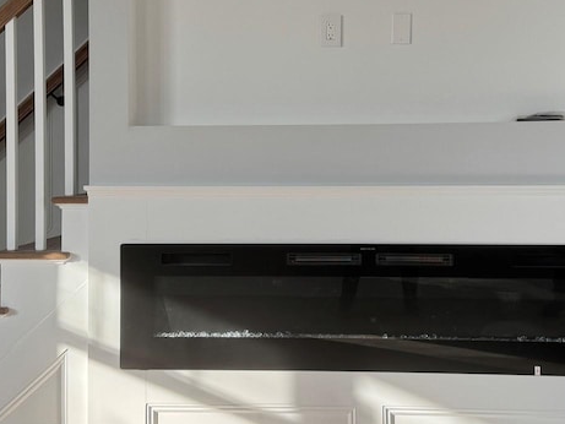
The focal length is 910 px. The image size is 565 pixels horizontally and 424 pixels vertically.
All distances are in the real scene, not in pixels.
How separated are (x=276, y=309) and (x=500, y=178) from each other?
0.84 metres

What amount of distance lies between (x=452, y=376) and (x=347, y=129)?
0.86 metres

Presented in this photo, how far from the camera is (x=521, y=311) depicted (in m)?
2.92

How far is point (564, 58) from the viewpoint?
302 cm

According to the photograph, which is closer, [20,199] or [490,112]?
[490,112]

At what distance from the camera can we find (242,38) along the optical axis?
3162 mm

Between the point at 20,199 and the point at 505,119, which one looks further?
the point at 20,199

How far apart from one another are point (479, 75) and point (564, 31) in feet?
1.03

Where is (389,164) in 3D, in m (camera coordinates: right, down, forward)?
(0.35, -0.15, 2.96)

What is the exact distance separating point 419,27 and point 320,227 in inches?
30.3

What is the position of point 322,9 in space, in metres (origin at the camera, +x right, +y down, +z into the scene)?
(0.14, -0.70, 3.11)

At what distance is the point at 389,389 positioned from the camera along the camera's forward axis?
116 inches

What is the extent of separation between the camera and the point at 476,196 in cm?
289

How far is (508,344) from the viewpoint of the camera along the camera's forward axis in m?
2.92

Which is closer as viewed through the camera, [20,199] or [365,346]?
[365,346]

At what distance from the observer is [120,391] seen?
3.05m

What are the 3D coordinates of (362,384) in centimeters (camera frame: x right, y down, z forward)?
(26, 55, 296)

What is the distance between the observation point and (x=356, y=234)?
294 centimetres

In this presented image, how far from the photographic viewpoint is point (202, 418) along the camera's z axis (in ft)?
9.93

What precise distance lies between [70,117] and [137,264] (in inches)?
22.7

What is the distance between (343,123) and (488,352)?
2.97 ft
